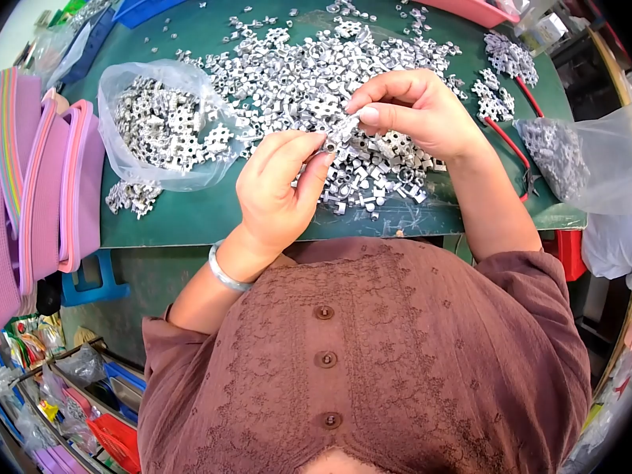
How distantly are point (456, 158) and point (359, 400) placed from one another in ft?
0.674

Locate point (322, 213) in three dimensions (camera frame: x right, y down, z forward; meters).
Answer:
(0.008, -0.029, 0.291)

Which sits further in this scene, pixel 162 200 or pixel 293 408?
pixel 162 200

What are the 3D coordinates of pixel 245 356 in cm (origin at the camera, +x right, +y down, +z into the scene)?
(-5.1, 8.7, 15.6)

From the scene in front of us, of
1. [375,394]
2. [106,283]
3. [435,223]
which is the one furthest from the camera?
[106,283]

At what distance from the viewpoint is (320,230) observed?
0.296 meters

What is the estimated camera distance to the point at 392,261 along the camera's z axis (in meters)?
0.203

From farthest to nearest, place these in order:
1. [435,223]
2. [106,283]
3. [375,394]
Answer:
[106,283] > [435,223] > [375,394]

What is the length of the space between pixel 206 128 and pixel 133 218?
190 mm

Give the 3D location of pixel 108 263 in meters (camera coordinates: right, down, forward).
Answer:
(-1.082, 0.138, 0.916)

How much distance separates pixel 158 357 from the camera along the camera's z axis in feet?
0.612

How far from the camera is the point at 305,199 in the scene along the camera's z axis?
0.634 feet

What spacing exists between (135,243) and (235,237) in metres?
0.231

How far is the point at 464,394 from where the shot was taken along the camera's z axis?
111 mm

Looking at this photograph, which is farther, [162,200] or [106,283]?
[106,283]

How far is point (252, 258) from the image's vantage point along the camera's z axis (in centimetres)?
21.9

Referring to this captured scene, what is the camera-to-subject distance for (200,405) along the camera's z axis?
128 mm

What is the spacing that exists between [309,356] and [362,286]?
69 mm

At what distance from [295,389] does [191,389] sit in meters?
0.097

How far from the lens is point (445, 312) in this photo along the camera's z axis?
0.156 meters

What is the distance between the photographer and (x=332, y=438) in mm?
109

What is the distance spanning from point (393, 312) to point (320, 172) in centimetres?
12.3
